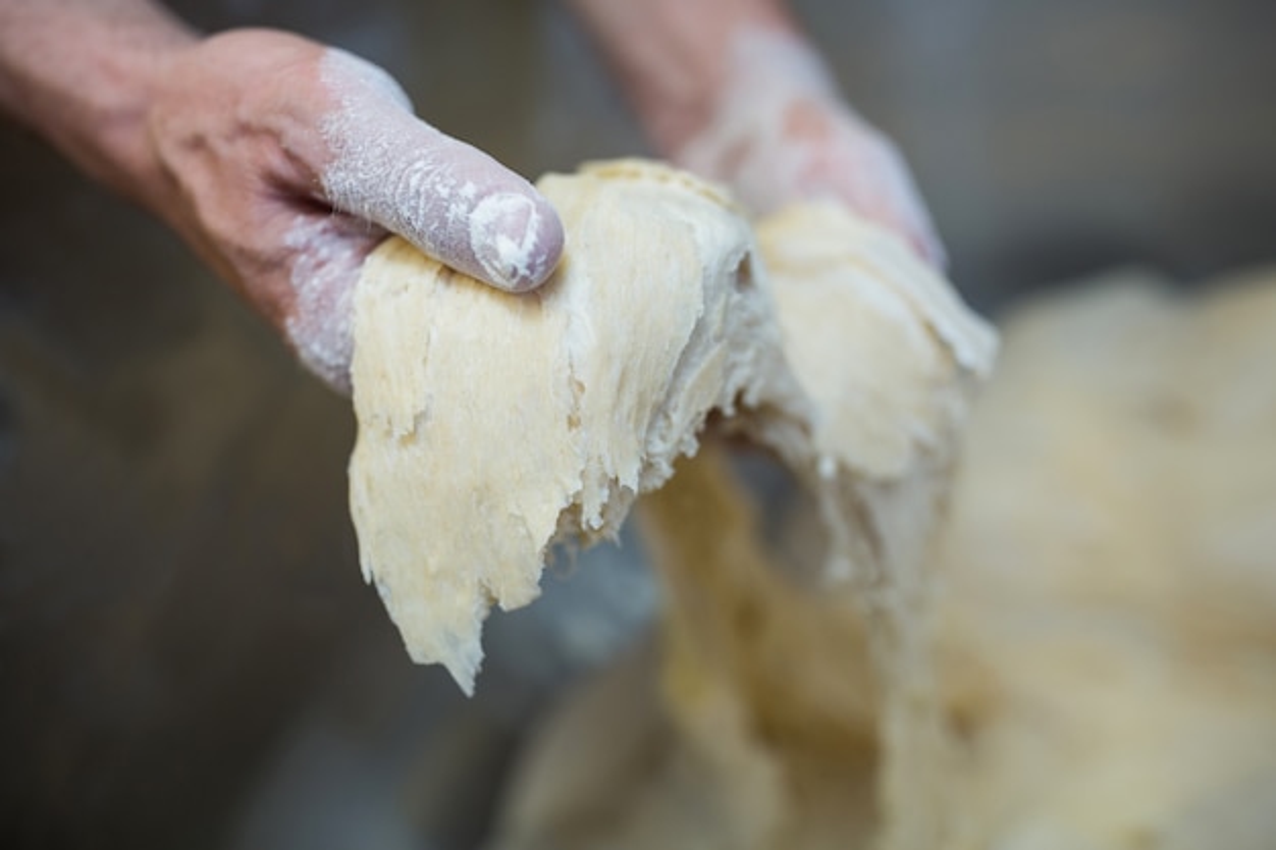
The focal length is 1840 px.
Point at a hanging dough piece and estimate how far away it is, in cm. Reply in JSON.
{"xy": [543, 394], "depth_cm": 50.2}
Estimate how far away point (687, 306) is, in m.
0.521
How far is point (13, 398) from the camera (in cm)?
73.8
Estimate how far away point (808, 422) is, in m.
0.621
